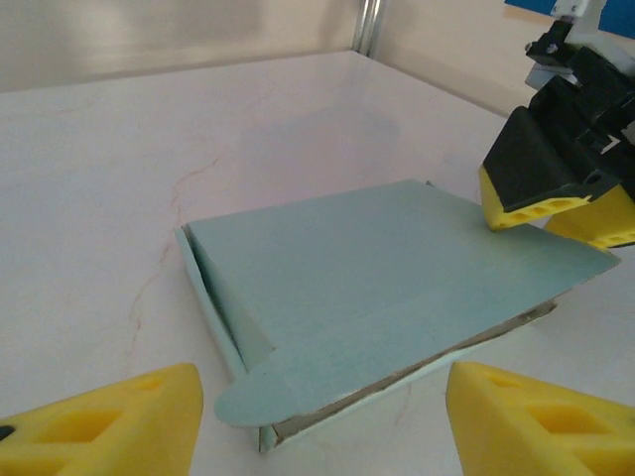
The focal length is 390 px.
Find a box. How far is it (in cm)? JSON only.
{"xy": [377, 268], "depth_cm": 20.6}
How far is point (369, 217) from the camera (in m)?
0.260
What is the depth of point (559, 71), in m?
0.234
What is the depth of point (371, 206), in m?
0.275
